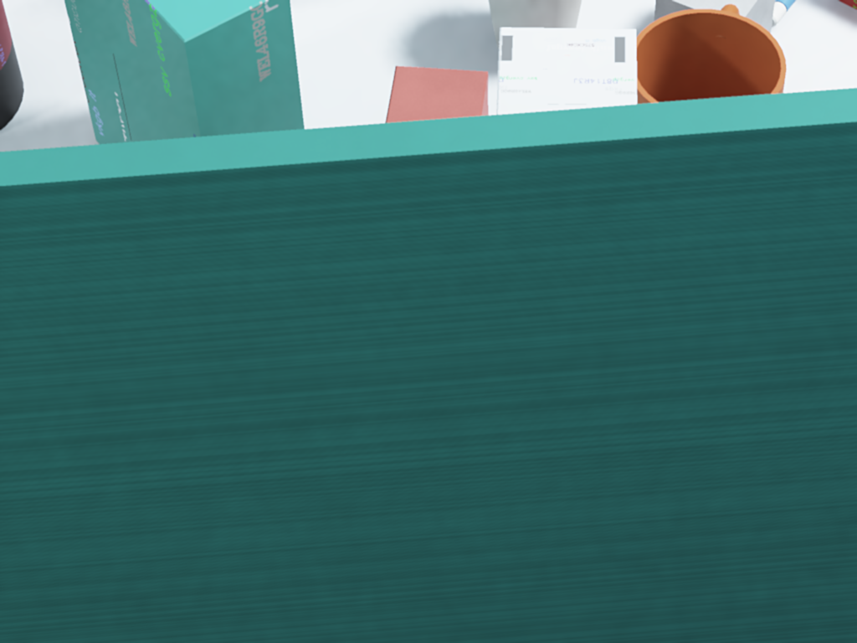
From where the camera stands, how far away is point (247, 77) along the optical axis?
1.057 m

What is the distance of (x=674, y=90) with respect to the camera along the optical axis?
118.5cm

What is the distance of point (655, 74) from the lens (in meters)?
1.167

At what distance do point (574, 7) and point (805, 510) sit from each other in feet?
1.048

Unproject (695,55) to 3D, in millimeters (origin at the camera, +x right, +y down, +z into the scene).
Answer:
(147, -146, 1166)

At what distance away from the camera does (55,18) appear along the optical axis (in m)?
1.302

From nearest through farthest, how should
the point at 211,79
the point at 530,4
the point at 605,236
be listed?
the point at 605,236 < the point at 211,79 < the point at 530,4

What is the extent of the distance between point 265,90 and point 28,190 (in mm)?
195

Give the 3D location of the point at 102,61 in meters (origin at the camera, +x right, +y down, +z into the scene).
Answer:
(-0.176, -0.140, 1.146)

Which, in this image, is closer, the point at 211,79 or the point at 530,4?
the point at 211,79

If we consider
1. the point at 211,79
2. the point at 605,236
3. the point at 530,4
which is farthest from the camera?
the point at 530,4

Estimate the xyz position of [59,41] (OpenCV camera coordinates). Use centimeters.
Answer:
(-22.4, -17.0, 129.0)

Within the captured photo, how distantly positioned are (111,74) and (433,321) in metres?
0.261

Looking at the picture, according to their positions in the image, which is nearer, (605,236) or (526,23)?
(605,236)

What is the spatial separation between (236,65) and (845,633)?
0.514 meters

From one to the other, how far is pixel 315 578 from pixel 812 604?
294mm

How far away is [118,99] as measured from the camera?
1.156 meters

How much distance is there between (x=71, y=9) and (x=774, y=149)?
421mm

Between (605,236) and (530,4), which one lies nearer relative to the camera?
(605,236)

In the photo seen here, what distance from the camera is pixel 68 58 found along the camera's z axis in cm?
128.1

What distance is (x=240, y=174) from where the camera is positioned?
2.986ft

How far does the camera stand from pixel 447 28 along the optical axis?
1.287m

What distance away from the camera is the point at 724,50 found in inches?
45.64
